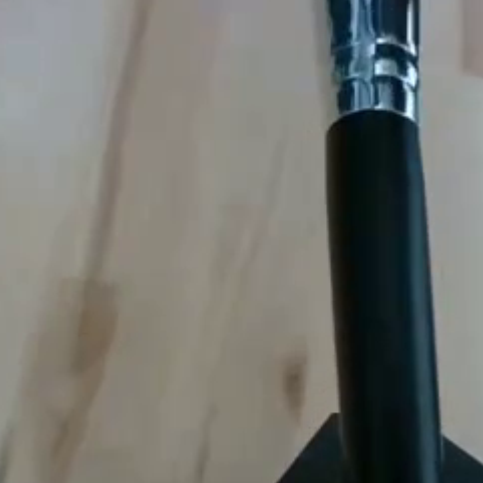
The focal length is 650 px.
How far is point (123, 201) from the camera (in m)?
0.216
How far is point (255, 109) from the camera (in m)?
0.249
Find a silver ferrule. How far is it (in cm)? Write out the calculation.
Position in the image: (381, 57)
Endpoints: (331, 51), (417, 51)
Apparent size = 417 - 331 = 86 px
Real size ≈ 1.2 cm
Depth = focal length × real size / apparent size = 650 × 1.2 / 86 = 9.1 cm
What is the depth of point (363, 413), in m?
0.077
